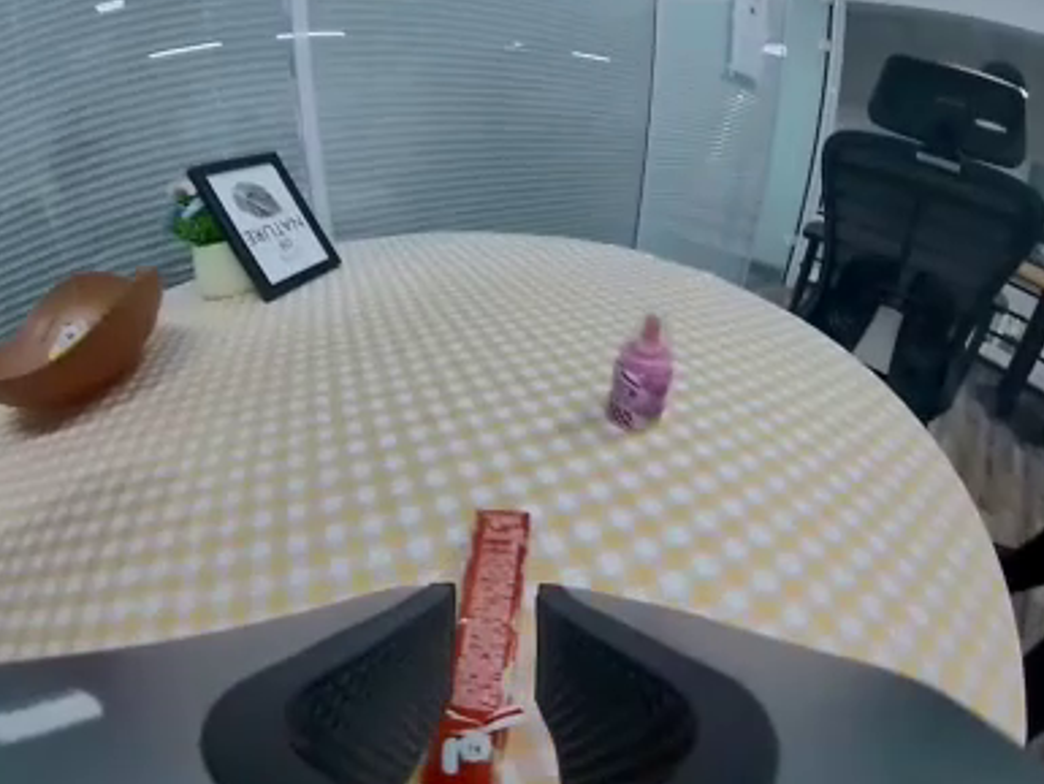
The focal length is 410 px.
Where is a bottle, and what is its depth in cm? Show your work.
Position in the image: (646, 359)
Edges: (629, 430), (656, 319)
Size in pixels = sqrt((656 - 629)^2 + (430 - 319)^2) = 114 px
Physical size: about 7.0 cm
Depth = focal length * physical size / size in pixels = 410 * 7.0 / 114 = 25.2 cm
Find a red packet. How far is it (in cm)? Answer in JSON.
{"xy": [465, 755], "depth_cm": 11.2}
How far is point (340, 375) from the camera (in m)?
0.316
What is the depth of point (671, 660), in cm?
6.3
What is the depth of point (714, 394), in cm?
28.1
